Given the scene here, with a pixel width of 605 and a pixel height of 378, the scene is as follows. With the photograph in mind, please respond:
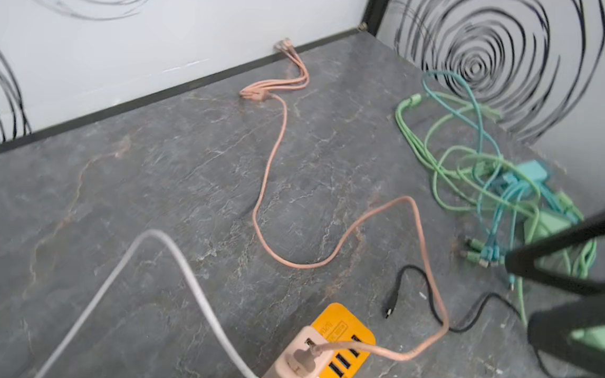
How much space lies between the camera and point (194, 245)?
34.1 centimetres

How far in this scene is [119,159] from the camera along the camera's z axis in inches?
15.36

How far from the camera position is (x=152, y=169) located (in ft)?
1.286

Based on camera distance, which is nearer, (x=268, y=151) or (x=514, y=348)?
(x=514, y=348)

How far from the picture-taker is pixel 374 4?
0.739 metres

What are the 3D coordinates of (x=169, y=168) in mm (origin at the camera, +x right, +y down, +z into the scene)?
(-155, -21, 398)

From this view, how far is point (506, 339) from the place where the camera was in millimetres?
358

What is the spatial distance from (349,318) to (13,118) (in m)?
0.433

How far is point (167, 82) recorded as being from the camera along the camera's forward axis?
1.695 feet

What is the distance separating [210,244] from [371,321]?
0.172m

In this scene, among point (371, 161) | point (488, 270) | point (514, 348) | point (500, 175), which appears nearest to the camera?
point (514, 348)

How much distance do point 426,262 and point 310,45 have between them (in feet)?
1.421

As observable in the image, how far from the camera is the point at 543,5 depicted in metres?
0.585

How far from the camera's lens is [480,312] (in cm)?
36.1

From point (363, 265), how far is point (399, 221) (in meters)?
0.081

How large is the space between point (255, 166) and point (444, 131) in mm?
300

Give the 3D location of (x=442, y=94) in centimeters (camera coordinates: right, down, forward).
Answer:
(22.0, -13.7, 63.0)

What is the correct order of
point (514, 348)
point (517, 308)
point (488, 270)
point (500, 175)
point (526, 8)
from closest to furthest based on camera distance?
point (514, 348) < point (517, 308) < point (488, 270) < point (500, 175) < point (526, 8)

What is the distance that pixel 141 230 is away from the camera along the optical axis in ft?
1.108

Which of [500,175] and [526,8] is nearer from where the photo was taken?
[500,175]

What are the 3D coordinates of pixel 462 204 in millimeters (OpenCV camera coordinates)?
(196, 22, 471)

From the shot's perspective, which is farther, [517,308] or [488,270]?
[488,270]

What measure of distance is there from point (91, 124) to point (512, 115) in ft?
2.106
